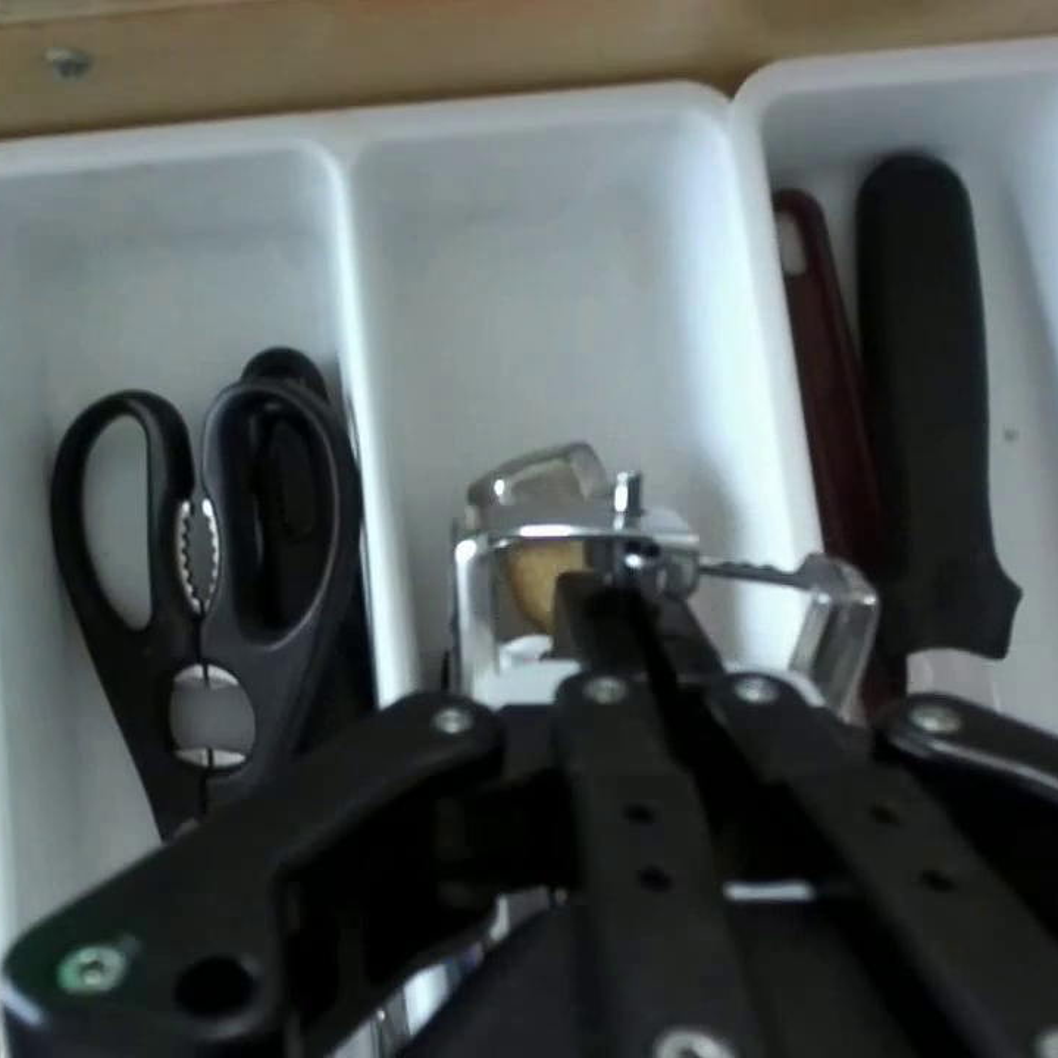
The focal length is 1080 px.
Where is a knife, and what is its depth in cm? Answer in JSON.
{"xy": [951, 592], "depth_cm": 26.0}
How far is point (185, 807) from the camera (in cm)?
26.3
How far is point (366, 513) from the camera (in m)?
0.250
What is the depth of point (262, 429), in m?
0.265
